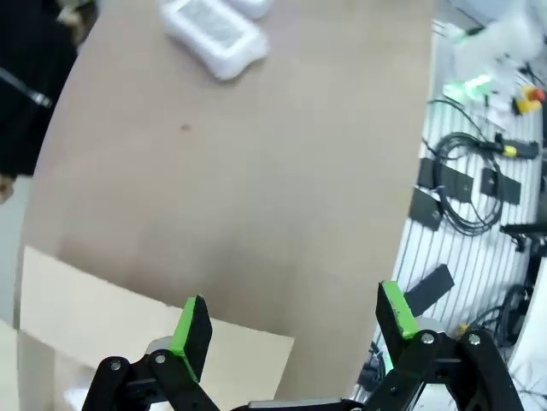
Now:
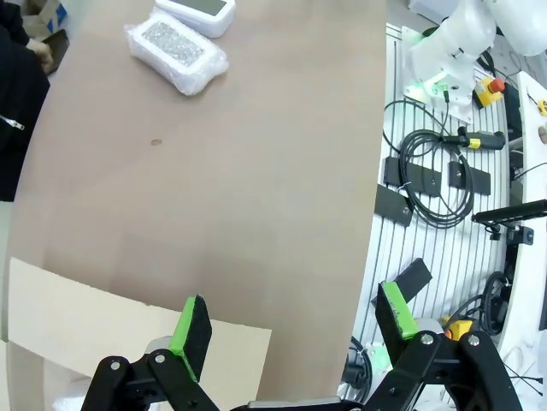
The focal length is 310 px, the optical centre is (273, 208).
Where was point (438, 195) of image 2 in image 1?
[469, 201]
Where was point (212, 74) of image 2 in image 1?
[249, 59]
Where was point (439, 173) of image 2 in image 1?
[472, 179]
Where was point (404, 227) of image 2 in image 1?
[432, 231]
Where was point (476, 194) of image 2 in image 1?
[505, 204]
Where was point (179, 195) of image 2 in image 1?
[207, 185]
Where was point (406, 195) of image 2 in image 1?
[438, 199]
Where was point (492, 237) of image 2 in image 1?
[517, 249]
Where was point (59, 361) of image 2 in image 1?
[72, 353]
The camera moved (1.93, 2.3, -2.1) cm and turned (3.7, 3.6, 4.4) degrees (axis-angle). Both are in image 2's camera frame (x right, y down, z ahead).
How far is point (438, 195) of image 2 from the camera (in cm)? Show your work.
Match in image 1: (469, 201)
Lens distortion: too large to triangulate
Depth by eye ≈ 66.0 cm
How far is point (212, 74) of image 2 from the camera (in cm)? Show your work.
Match in image 1: (249, 59)
Lens distortion: too large to triangulate
Depth by eye ≈ 43.5 cm
